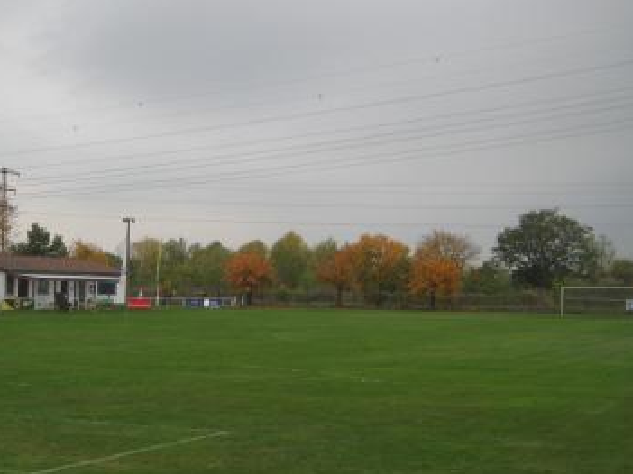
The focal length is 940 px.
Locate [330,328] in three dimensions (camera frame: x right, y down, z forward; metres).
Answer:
(0.67, 4.45, 45.70)

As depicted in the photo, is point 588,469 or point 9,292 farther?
point 9,292

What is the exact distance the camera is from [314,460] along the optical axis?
38.0 feet

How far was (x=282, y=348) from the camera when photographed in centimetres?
3143

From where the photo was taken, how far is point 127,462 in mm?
11232

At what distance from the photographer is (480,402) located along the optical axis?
1747 centimetres

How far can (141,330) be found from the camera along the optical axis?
42.1m

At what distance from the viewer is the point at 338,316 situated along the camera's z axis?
2634 inches

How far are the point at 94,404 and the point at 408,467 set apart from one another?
7253 mm

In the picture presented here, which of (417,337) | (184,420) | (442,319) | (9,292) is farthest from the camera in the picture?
(9,292)

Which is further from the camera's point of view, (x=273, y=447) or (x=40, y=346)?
(x=40, y=346)

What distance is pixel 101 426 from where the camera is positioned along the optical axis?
550 inches

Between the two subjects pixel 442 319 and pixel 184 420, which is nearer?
pixel 184 420

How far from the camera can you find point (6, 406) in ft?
52.0

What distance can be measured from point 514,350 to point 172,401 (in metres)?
17.2

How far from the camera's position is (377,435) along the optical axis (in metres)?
13.6

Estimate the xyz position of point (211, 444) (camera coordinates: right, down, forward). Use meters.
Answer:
(-1.41, 2.79, 12.59)

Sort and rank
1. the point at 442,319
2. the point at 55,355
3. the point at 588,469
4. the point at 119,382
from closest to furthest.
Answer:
the point at 588,469
the point at 119,382
the point at 55,355
the point at 442,319

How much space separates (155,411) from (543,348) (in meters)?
20.1

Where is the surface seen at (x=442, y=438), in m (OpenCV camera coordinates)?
(1.75, 2.82, 13.34)

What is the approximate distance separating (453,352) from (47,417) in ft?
58.7

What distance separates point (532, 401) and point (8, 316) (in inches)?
1789

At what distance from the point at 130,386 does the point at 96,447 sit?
7235 mm
